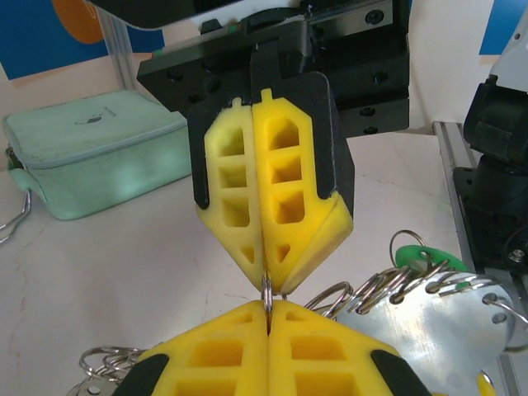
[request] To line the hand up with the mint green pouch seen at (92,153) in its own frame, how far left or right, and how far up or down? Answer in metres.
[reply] left by 0.213 metres and down by 0.049 metres
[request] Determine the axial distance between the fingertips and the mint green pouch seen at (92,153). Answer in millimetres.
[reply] 307 millimetres
